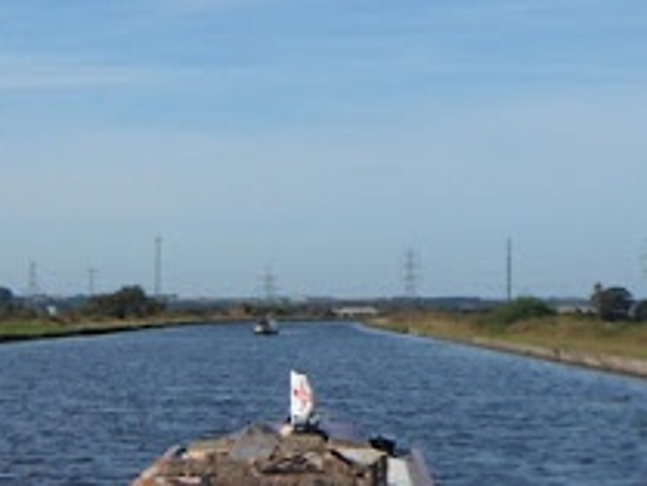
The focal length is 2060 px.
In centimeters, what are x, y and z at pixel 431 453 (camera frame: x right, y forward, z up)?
(225, 4417, -445)

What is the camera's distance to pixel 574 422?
185 feet

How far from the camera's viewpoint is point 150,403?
64899 mm

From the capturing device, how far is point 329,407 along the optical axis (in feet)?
223

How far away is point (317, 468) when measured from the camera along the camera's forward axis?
781 inches

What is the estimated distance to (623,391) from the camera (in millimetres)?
76586

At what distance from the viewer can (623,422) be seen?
187 ft

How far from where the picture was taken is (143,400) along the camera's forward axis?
66930mm

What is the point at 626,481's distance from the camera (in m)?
38.2

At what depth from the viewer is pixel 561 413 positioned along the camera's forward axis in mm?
60888
